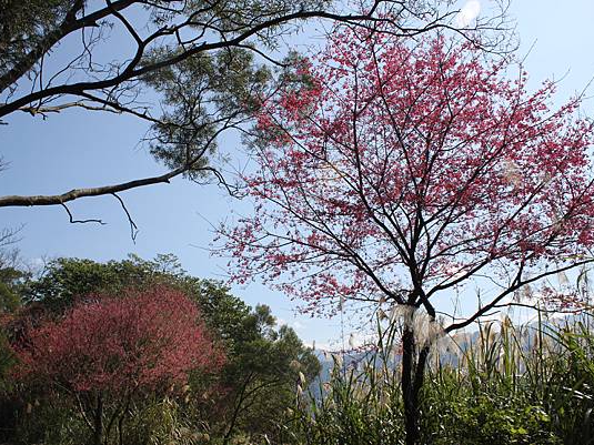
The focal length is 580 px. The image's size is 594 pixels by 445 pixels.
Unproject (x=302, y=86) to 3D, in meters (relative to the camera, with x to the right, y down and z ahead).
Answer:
(0.06, -1.49, 6.32)

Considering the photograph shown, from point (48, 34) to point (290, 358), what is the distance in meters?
8.94

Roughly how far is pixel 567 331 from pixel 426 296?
1018mm

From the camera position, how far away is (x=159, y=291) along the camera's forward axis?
10795 millimetres

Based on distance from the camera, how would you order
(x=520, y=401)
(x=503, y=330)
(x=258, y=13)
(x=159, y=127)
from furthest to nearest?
(x=159, y=127) > (x=258, y=13) > (x=503, y=330) > (x=520, y=401)

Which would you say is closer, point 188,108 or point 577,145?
point 577,145

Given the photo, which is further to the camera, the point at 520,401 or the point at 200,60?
the point at 200,60

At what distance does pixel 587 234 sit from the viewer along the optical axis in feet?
12.9

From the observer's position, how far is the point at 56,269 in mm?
17077

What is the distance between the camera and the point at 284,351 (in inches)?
513

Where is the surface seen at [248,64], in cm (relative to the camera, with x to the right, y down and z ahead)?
(-64, -207, 759)

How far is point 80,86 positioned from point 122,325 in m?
4.04

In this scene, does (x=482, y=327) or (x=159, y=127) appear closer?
(x=482, y=327)

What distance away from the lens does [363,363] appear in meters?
4.49

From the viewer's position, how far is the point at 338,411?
3.91m

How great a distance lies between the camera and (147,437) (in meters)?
7.88

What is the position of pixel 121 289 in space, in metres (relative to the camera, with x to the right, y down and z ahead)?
(-4.55, 1.73, 14.98)

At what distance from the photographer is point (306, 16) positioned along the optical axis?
624cm

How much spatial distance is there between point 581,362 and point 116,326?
7639mm

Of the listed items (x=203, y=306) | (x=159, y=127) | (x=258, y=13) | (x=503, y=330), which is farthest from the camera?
(x=203, y=306)

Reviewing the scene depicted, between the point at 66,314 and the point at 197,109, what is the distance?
590 cm

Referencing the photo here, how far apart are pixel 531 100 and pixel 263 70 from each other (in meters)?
4.00

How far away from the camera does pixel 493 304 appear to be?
3.84m
